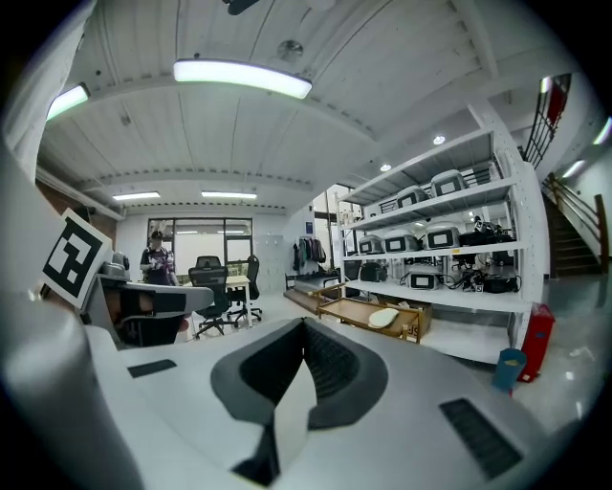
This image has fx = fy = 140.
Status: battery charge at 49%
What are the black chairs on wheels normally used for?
Sitting at a desk
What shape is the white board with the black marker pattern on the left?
Square
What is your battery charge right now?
My battery charge is at 49%.
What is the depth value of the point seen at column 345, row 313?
0.90 m.
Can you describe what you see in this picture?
I see a bright indoor workspace through a fisheye view, with white shelves holding grey cases, office chairs, a person standing near the back, and a staircase on the right.
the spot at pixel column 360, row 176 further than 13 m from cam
No.
